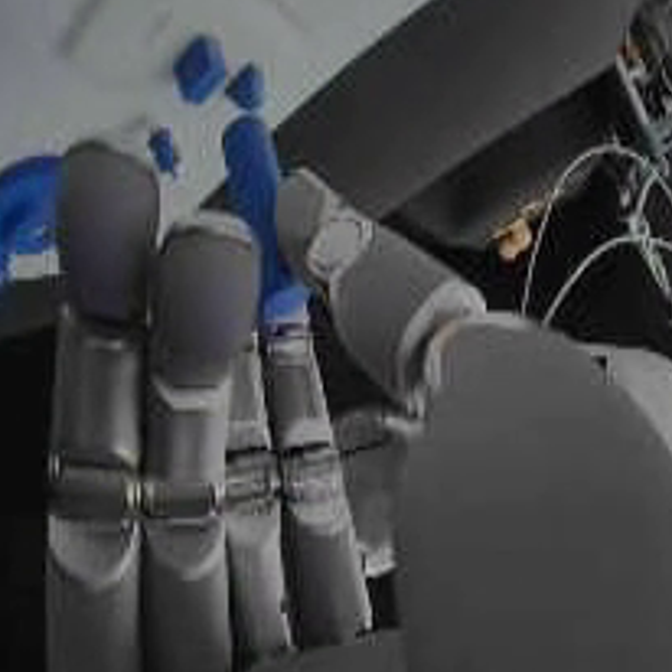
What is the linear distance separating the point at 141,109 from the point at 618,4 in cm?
44.6

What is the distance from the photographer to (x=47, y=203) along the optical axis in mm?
204

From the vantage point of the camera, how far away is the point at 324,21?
8.96 inches

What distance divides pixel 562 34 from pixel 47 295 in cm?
52.2

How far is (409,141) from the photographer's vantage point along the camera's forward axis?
487mm

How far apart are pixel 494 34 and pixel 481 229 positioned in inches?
44.85

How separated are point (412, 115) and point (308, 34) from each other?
0.721 ft

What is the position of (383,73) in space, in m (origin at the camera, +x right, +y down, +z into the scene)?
(0.035, -0.166, 0.324)

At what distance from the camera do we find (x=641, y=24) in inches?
37.57

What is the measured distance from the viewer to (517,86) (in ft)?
1.531

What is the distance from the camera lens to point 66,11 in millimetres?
138

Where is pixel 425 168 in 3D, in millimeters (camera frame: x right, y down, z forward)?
(126, -194, 606)

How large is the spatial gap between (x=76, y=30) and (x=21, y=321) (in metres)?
0.267

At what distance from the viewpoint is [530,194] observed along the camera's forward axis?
132.1cm

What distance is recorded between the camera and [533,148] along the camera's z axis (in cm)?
124.6

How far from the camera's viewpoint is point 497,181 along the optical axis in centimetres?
131.9

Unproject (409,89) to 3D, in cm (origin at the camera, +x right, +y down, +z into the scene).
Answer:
(6.3, -17.5, 36.6)
